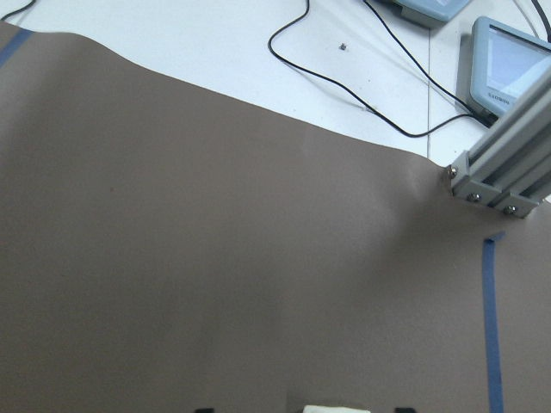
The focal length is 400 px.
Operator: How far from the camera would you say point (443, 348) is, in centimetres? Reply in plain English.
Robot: I'd estimate 26.4 cm.
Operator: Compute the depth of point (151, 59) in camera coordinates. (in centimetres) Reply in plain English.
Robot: Estimated at 48.3 cm.
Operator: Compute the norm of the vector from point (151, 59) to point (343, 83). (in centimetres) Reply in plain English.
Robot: Straight line: 24.8 cm.
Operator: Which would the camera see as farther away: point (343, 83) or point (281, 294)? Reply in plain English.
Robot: The more distant is point (343, 83).
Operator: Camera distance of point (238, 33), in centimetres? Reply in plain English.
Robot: It's roughly 54.4 cm from the lens.
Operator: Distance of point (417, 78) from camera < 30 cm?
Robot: no
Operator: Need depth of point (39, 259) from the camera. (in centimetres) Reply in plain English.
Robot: Roughly 23.5 cm.
